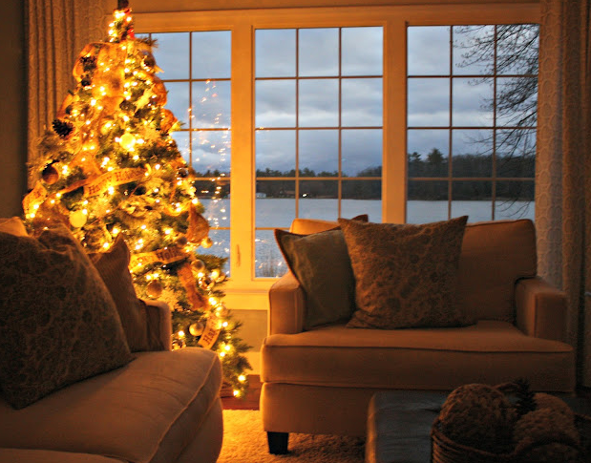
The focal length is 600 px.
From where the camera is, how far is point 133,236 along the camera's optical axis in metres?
3.32

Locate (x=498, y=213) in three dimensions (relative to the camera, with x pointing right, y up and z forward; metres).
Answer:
(1.42, 0.13, 4.22)

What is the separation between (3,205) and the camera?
4155 millimetres

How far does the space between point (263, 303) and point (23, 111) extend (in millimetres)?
2182

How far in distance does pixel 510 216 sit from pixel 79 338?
10.6 feet

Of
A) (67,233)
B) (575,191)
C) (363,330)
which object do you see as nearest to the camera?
(67,233)

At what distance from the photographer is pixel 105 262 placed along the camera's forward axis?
7.55 feet

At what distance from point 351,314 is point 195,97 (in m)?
2.17

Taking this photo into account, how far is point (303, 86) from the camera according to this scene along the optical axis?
4269 mm

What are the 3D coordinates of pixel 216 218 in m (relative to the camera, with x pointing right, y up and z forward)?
(-0.57, 0.10, 4.31)

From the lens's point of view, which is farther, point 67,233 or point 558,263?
point 558,263

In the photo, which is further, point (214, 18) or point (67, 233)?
point (214, 18)

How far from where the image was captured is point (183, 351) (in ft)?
7.66

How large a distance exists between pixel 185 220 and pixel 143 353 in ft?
4.10

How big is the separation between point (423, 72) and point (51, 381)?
330cm

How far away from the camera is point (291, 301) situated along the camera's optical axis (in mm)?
2753

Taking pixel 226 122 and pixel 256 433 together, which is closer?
pixel 256 433

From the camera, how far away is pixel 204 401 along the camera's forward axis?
2096 mm

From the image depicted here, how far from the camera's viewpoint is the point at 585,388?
377 centimetres

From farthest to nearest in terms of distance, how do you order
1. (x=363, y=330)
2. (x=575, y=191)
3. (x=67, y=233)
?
(x=575, y=191) → (x=363, y=330) → (x=67, y=233)

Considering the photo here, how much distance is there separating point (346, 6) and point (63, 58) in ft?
6.45

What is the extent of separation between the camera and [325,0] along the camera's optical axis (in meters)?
4.10

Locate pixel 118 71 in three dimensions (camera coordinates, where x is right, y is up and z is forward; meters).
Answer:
(-0.95, 0.86, 3.24)
